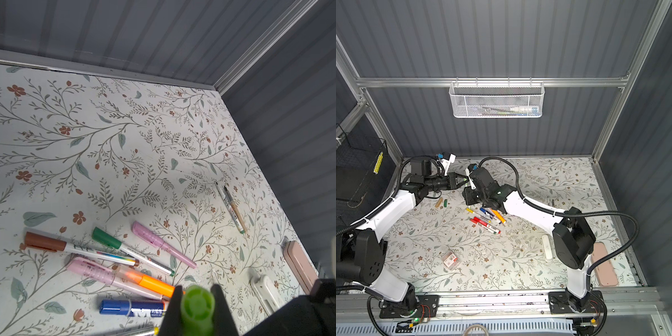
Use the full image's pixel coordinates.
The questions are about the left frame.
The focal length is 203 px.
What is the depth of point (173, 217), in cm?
38.7
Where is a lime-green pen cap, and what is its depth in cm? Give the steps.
Position in the image: (197, 307)
Edges: (182, 322), (213, 322)
Span in pixels = 213 − 182 = 31 px
Real span ≈ 1.1 cm
Depth = focal length × real span / span in pixels = 203 × 1.1 / 31 = 7.2 cm
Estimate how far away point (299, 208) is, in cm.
74.8
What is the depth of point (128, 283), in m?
0.278
